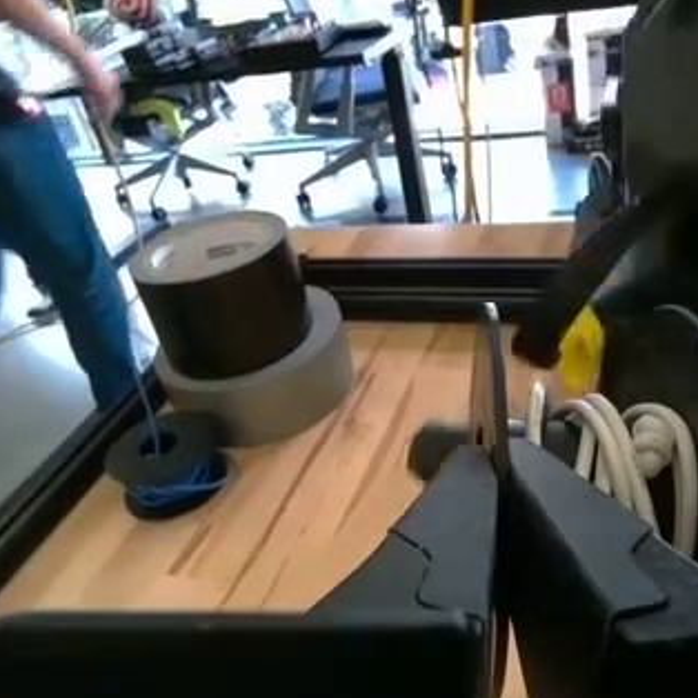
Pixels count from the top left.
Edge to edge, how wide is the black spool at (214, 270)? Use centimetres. 9.9 cm.
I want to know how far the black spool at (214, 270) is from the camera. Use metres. 0.440 m.
